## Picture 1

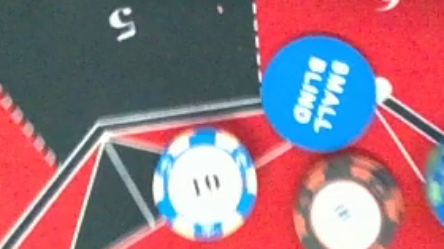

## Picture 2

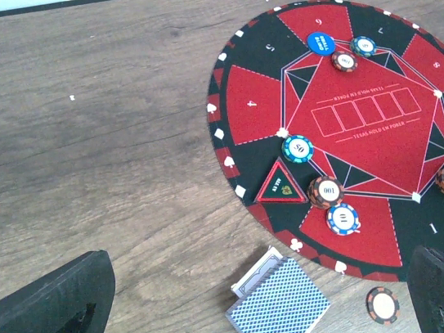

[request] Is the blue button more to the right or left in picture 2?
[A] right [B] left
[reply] [A] right
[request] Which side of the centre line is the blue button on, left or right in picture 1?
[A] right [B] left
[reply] [A] right
